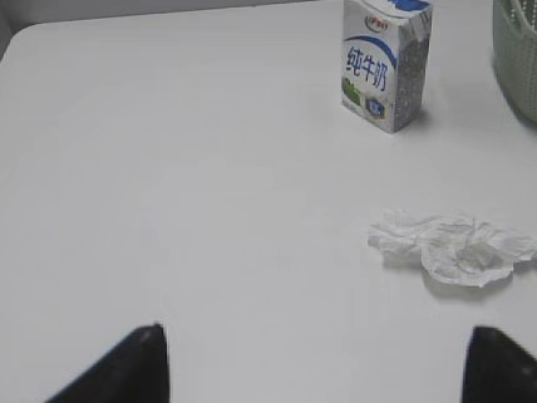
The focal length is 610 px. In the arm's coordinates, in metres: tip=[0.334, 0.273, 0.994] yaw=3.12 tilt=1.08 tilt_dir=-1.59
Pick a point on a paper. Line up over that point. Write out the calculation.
Paper: pixel (463, 251)
Where the gripper would land: below the picture
Error right in the picture ≈ 0.104 m
Error up in the picture ≈ 0.203 m
Picture right, in the arm's axes = (cos(yaw), sin(yaw)) = (cos(3.12), sin(3.12)) = (-1.000, 0.022)
Picture up, in the arm's axes = (-sin(yaw), cos(yaw)) = (-0.022, -1.000)
Move = error right · picture right + error up · picture up = 0.104 · (-1.000, 0.022) + 0.203 · (-0.022, -1.000) = (-0.108, -0.201) m
Goal = tip + move = (0.334, 0.273) + (-0.108, -0.201) = (0.226, 0.072) m
Distance to move = √((-0.108)² + (-0.201)²) = 0.228 m
Lined up to begin with (within 0.02 m)? 0.228 ≥ 0.02, so no
